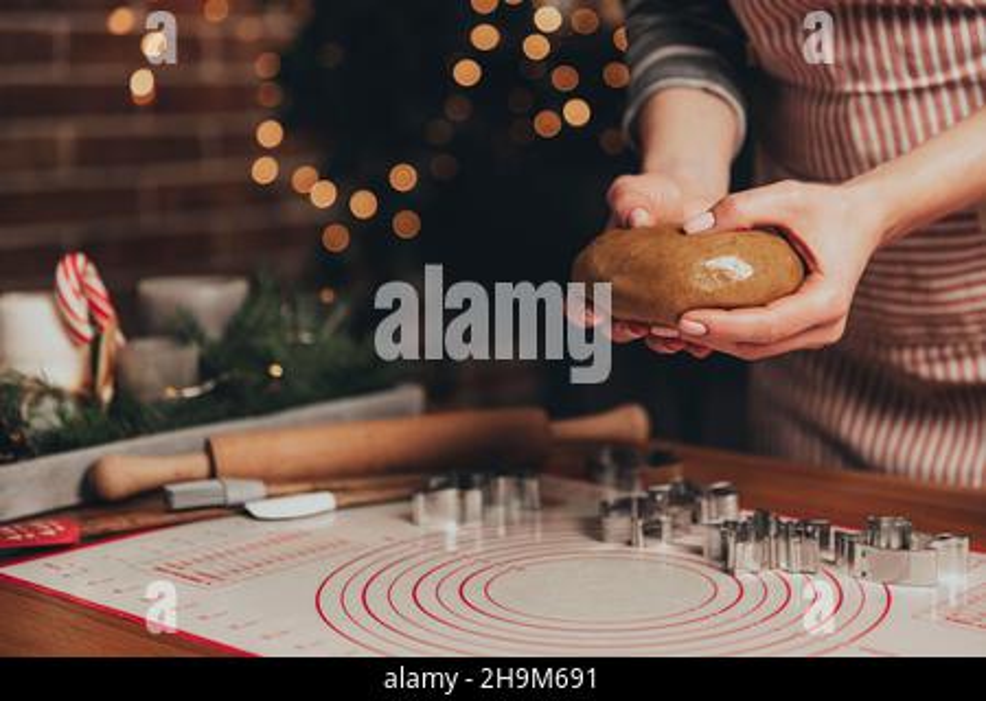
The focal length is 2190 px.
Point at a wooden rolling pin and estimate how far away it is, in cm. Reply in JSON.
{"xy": [371, 450], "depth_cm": 167.2}
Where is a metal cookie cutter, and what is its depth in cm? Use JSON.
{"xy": [476, 498], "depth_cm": 155.8}
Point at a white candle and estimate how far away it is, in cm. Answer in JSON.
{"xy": [191, 301], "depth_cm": 175.4}
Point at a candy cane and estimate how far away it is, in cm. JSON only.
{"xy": [82, 299], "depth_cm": 165.6}
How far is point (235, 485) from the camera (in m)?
1.59
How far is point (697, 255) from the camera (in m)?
1.39
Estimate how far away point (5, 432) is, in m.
1.58
